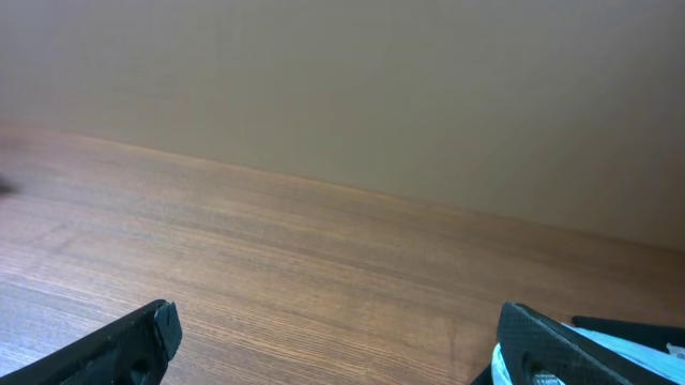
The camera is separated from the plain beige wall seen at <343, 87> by 22 in.
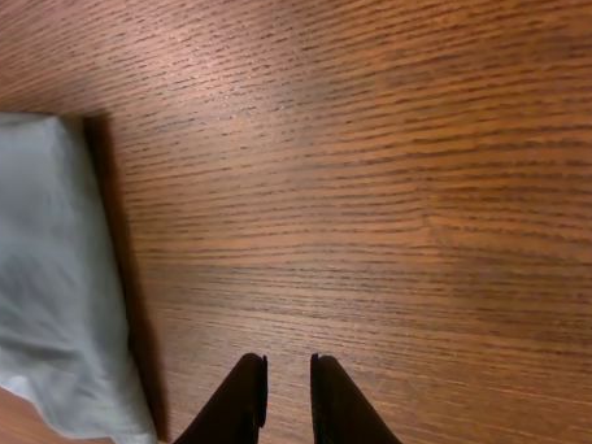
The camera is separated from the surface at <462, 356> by 5 in.
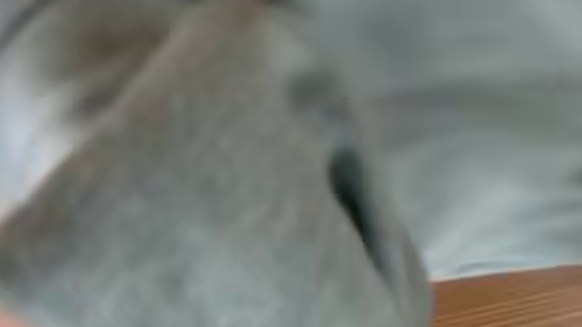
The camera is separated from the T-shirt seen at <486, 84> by 7 in.
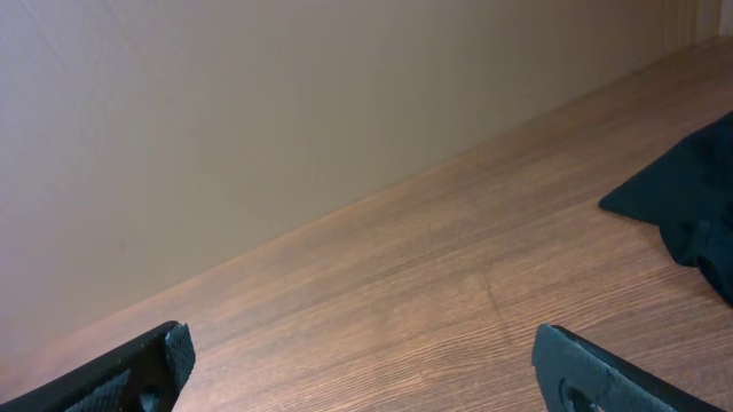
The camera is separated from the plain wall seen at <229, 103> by 21 in.
